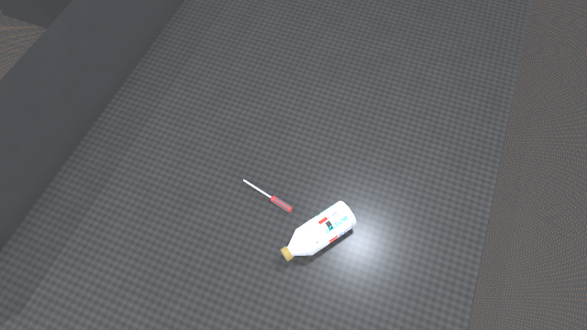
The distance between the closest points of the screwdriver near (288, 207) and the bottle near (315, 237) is 0.055 m.
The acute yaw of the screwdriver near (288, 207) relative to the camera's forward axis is 54 deg.
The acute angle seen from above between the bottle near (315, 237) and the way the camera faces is 58 deg.
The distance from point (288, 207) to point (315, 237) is 0.118 m.
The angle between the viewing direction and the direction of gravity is 28 deg.
